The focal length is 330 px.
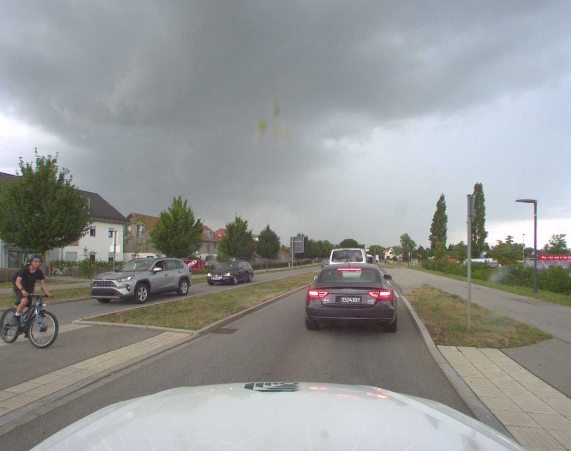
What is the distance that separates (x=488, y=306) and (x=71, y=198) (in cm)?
1844

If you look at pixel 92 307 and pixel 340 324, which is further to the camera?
pixel 92 307

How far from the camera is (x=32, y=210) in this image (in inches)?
603

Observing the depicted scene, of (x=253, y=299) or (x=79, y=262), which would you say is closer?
(x=253, y=299)

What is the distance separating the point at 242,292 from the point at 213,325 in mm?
6890

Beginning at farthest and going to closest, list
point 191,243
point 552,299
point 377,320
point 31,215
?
1. point 191,243
2. point 31,215
3. point 552,299
4. point 377,320

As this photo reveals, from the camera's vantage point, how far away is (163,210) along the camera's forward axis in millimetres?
27105

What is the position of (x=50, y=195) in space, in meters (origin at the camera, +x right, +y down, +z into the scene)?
(-11.35, -1.42, 15.60)

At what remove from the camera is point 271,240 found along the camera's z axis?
49971mm

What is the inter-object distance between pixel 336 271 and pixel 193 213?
22602 mm

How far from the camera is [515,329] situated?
21.7 feet

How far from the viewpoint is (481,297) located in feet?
42.0

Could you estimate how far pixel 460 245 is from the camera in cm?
4633

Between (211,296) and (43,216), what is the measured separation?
9318mm

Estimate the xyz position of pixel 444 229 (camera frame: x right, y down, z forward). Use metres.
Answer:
(32.87, 1.06, 72.18)

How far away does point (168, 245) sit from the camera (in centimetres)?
2626

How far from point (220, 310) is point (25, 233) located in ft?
39.1

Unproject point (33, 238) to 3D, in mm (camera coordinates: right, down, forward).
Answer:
(-13135, 652, 16614)

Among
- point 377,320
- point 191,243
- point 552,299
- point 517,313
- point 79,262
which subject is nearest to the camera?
point 377,320

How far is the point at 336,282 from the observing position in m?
6.30

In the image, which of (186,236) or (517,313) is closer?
(517,313)

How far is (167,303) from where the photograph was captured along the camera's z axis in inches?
417

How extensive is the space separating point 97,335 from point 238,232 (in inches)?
1258
